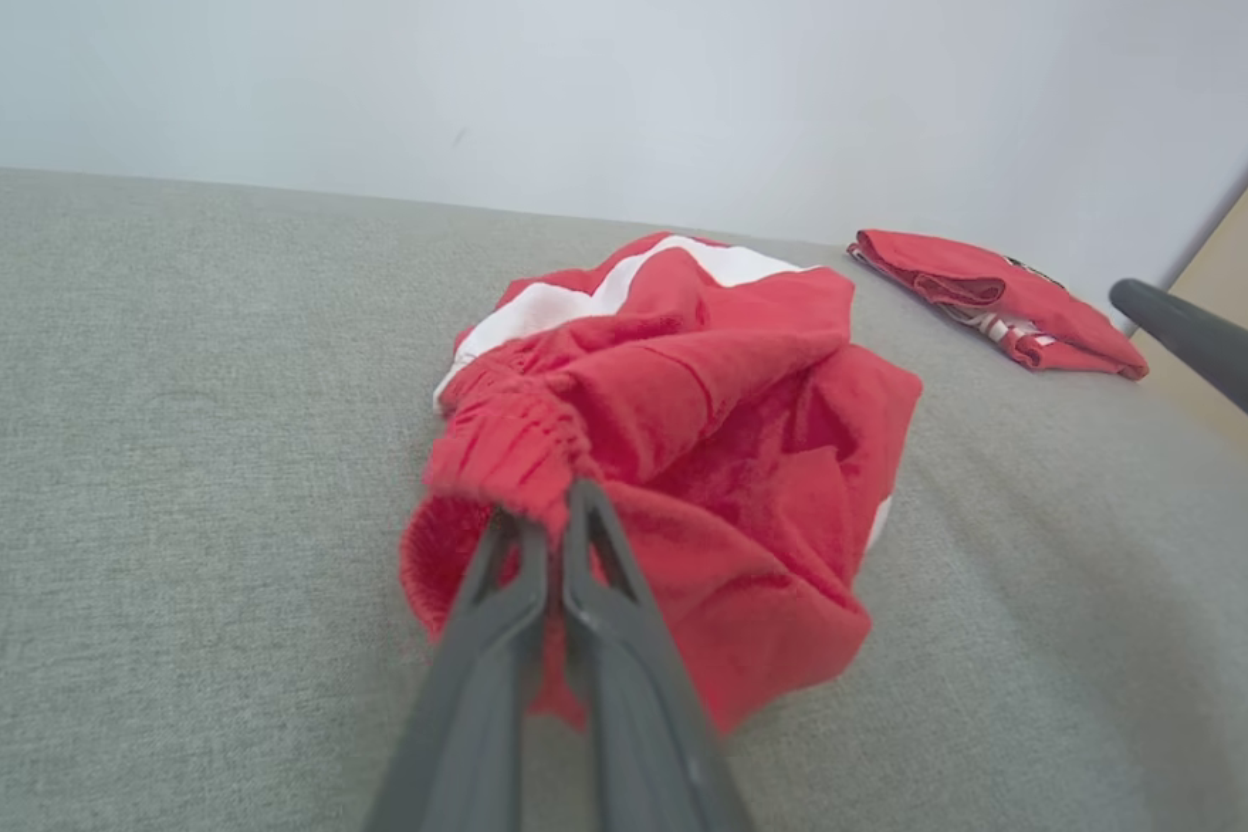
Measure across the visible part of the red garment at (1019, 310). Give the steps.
True size ≈ 19.1 cm
Edges: (898, 233), (1116, 372)
Size in pixels = √((1116 - 898)² + (372 - 233)²) = 259 px
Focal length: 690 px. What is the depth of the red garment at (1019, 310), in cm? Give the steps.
Depth = focal length × true size / size in pixels = 690 × 19.1 / 259 = 50.9 cm
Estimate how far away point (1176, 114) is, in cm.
89.0
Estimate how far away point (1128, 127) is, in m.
0.877
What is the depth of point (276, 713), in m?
0.170
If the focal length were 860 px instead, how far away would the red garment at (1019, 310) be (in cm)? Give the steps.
Depth = focal length × true size / size in pixels = 860 × 19.1 / 259 = 63.4 cm
